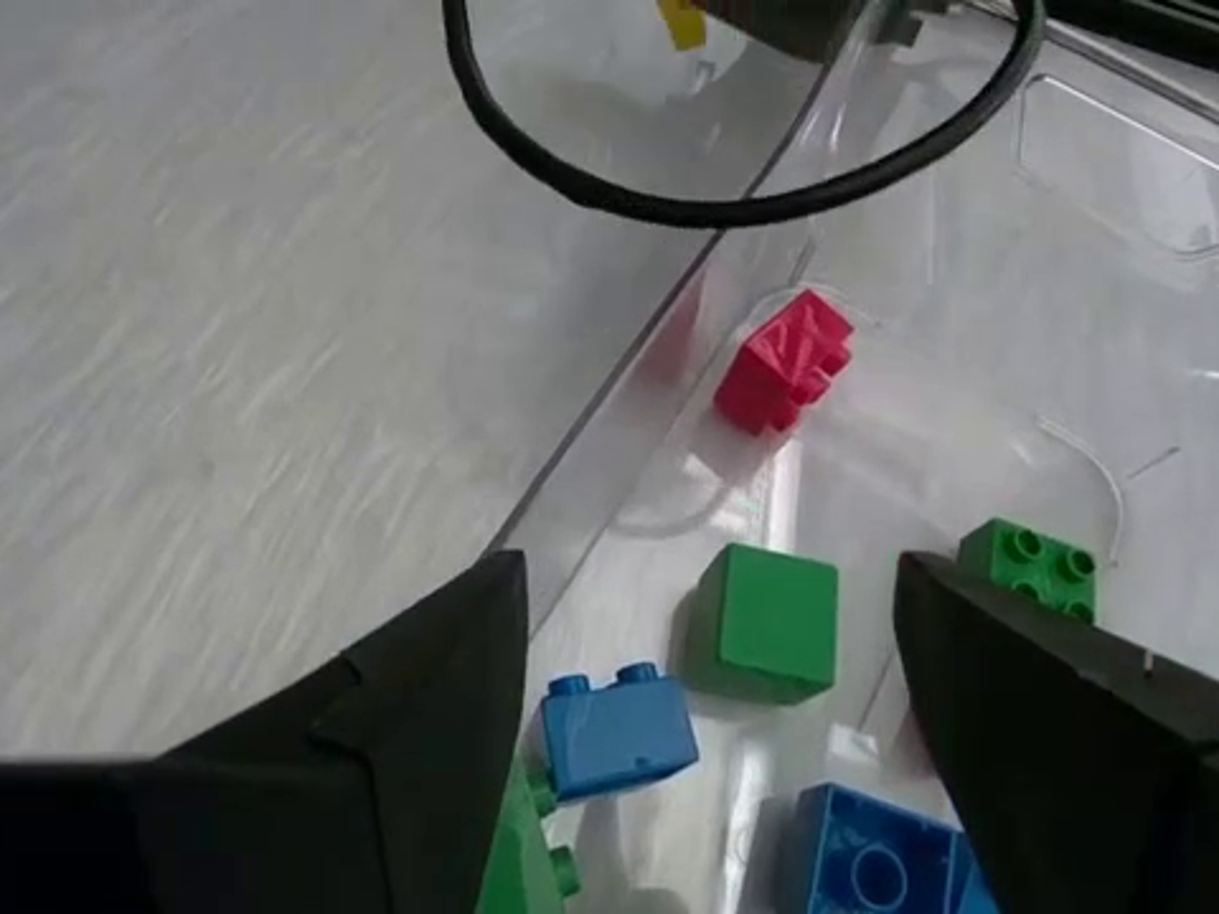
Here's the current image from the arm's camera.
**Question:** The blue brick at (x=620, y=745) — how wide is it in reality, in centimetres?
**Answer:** approximately 2.1 centimetres

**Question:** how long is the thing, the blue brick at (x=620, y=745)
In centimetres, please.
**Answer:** approximately 3.2 centimetres

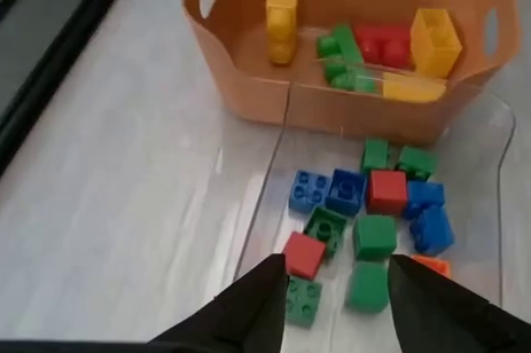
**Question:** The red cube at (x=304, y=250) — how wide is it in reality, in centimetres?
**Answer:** approximately 3.1 centimetres

